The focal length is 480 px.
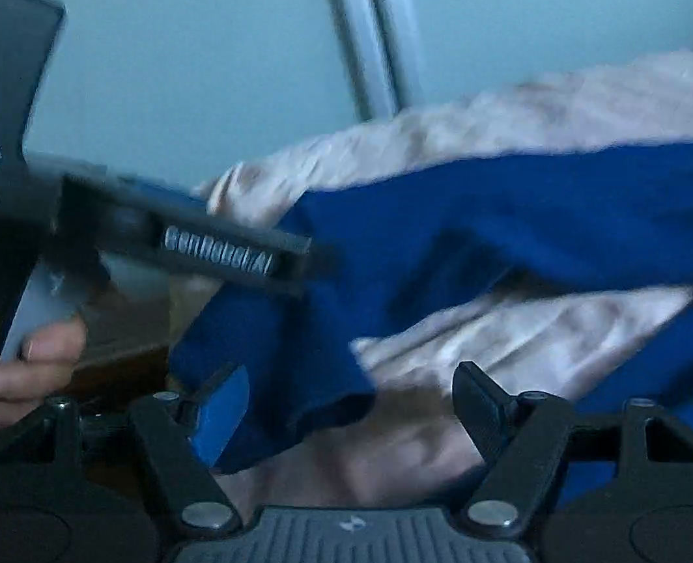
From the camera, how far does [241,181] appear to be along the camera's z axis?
32.1 cm

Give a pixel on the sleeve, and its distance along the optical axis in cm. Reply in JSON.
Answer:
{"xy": [487, 226], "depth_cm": 22.0}

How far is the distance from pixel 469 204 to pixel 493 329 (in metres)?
0.08

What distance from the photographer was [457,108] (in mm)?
349

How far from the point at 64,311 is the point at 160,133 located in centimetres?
56.0

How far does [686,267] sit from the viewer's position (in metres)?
0.17

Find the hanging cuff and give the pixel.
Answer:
[318,375]

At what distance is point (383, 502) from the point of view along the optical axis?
146mm

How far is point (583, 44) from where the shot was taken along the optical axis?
0.66 m

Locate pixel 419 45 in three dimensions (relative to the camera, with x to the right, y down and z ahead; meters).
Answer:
(0.102, -0.331, 0.622)

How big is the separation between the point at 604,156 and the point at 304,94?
0.49 meters

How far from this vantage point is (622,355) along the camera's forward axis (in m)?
0.16

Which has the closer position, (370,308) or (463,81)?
(370,308)

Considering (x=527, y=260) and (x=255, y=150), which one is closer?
(x=527, y=260)

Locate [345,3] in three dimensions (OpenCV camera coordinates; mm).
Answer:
(-2, -367, 570)

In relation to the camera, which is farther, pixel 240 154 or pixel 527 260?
pixel 240 154

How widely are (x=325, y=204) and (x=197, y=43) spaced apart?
1.493 ft

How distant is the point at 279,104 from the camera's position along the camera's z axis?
65.2cm

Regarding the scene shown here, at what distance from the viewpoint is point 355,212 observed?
25.9cm
